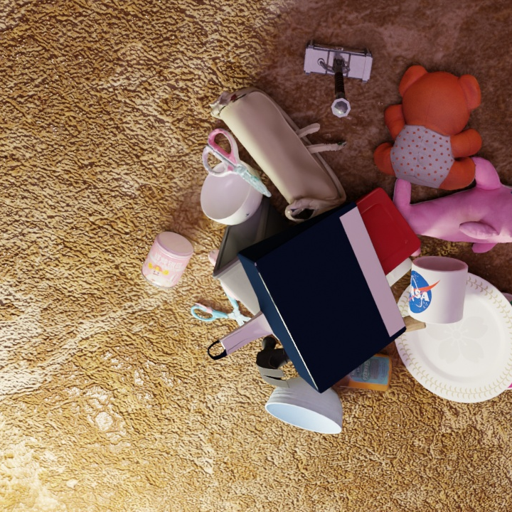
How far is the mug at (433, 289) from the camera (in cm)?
109.9
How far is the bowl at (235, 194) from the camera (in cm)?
104.7
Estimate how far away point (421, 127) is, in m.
0.947
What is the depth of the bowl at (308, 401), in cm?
122.8
